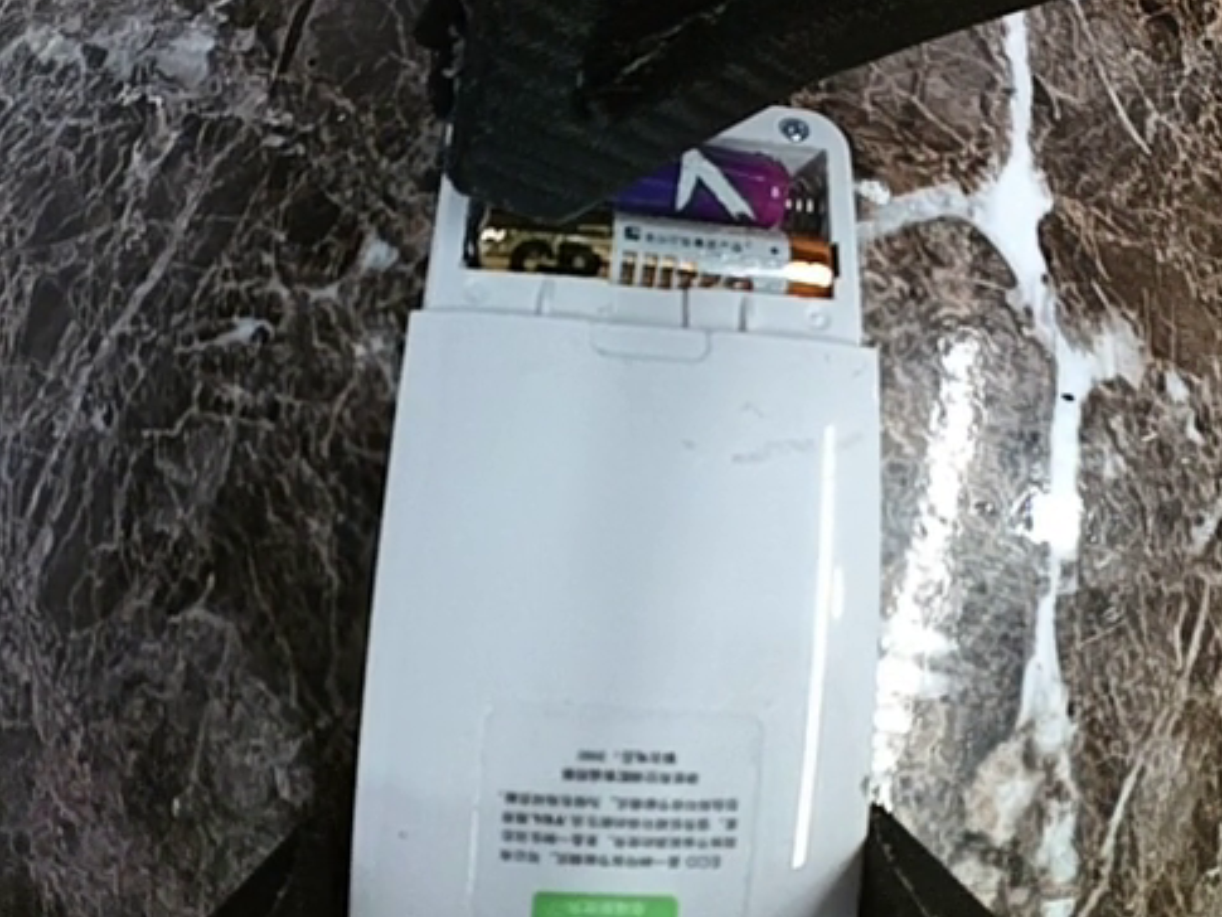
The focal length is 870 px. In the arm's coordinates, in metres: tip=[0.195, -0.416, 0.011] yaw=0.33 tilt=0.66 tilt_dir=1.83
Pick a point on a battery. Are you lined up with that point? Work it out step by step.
Battery: pixel (651, 253)
Where the gripper would land, going straight down: (596, 859)
Error right in the image ~ 0.007 m
Error up in the image ~ 0.070 m
Image right, in the arm's axes = (cos(yaw), sin(yaw)) = (cos(0.33), sin(0.33)) = (0.946, 0.324)
Image up, in the arm's axes = (-sin(yaw), cos(yaw)) = (-0.324, 0.946)
Move = error right * image right + error up * image up = 0.007 * (0.946, 0.324) + 0.070 * (-0.324, 0.946) = (-0.016, 0.068) m
Target = tip + move = (0.195, -0.416) + (-0.016, 0.068) = (0.179, -0.348) m
Distance to move = sqrt((-0.016)**2 + 0.068**2) = 0.070 m
Lined up (within 0.02 m)? 0.070 >= 0.02, so no
